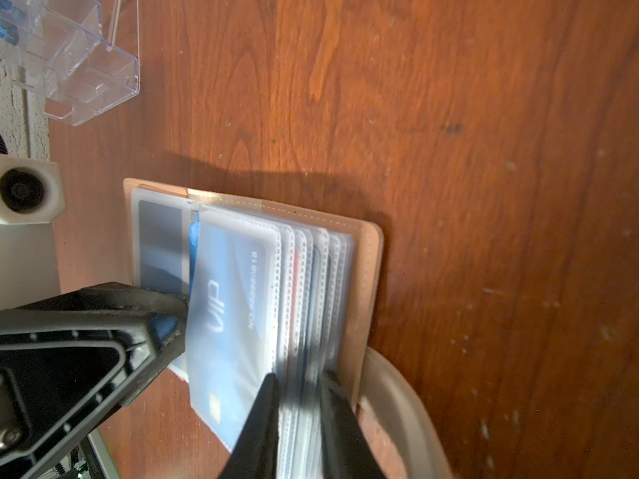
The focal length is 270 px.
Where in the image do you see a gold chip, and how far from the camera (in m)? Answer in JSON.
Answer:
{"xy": [214, 408], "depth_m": 0.120}

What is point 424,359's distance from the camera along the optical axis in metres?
0.08

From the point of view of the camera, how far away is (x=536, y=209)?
6.6 centimetres

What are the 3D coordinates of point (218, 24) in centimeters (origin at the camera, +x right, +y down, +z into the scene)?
(-5.0, -9.8, 12.7)

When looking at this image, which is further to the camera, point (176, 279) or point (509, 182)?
point (176, 279)

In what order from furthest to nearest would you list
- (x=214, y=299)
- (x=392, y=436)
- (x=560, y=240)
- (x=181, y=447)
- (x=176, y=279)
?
(x=181, y=447) → (x=176, y=279) → (x=214, y=299) → (x=392, y=436) → (x=560, y=240)

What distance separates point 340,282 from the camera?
0.294 ft

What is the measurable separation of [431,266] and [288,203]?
0.192 feet

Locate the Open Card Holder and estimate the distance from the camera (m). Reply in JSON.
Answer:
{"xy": [367, 291], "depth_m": 0.089}

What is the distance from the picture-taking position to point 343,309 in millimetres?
92

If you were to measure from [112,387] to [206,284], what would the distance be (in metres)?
0.06

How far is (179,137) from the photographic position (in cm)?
15.7

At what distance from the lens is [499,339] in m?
0.07

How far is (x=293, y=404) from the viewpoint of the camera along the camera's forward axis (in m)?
0.09

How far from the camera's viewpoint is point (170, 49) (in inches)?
6.11

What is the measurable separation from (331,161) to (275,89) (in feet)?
0.13

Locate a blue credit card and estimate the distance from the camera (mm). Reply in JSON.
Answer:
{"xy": [231, 306], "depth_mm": 104}

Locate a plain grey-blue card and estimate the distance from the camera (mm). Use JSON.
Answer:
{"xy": [159, 244], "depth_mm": 144}

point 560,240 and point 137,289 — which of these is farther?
point 137,289

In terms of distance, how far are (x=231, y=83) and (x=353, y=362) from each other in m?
0.12

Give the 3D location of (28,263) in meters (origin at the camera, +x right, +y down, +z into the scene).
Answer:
(-0.147, 0.011, 0.127)
